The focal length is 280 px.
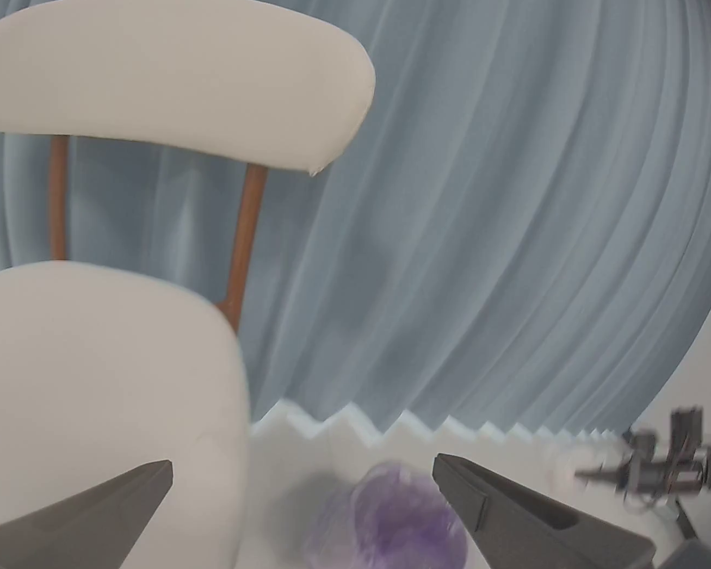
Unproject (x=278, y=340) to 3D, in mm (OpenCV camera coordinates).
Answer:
(-156, 114, 554)

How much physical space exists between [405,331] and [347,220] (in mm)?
312

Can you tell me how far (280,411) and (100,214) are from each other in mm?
630

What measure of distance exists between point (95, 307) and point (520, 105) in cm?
75.3

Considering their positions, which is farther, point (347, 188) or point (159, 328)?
point (347, 188)

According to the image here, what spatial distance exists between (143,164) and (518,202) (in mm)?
663

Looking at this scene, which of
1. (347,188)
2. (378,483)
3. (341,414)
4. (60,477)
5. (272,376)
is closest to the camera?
(60,477)

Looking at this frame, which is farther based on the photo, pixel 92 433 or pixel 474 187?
pixel 474 187

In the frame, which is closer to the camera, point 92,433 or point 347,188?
point 92,433

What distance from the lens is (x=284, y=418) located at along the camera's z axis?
27.23 inches

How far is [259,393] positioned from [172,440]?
1.615 feet

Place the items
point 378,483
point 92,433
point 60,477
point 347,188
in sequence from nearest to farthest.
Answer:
point 60,477, point 92,433, point 378,483, point 347,188

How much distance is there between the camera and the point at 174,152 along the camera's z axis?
34.1cm

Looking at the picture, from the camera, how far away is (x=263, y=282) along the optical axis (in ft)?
1.560

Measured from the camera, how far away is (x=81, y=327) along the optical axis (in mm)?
186

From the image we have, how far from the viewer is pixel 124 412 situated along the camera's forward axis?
145 millimetres

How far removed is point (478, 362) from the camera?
2.431 feet

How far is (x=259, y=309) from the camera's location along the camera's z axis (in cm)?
50.4

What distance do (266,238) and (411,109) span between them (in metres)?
0.332

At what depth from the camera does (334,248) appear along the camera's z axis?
0.534 meters

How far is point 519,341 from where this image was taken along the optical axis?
768 millimetres

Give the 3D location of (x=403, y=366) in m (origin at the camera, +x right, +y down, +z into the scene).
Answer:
(0.123, 0.198, 0.681)

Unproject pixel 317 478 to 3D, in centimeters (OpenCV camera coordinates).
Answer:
(-7.6, 46.7, 57.8)
